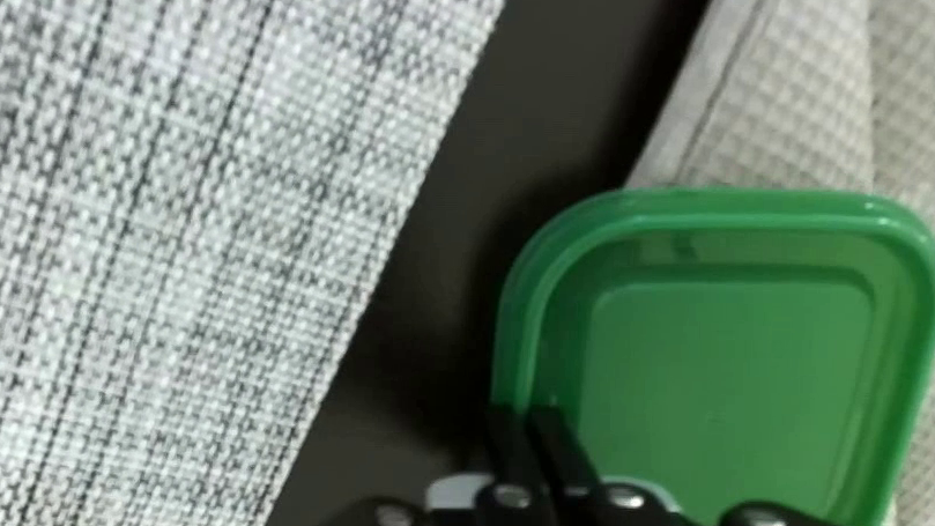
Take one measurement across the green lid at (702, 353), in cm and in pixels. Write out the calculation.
Actual size ≈ 8.7 cm
Endpoints: (495, 338), (931, 370)
Apparent size = sqrt((931 - 495)^2 + (370 - 338)^2) = 437 px
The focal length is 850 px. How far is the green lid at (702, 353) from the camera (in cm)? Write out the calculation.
Distance from the camera = focal length * actual size / apparent size = 850 * 8.7 / 437 = 16.9 cm
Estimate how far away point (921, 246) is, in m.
0.155
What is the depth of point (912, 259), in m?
0.157
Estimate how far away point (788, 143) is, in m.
0.163
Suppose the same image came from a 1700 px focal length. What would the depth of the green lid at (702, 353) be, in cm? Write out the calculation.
Distance from the camera = focal length * actual size / apparent size = 1700 * 8.7 / 437 = 33.8 cm
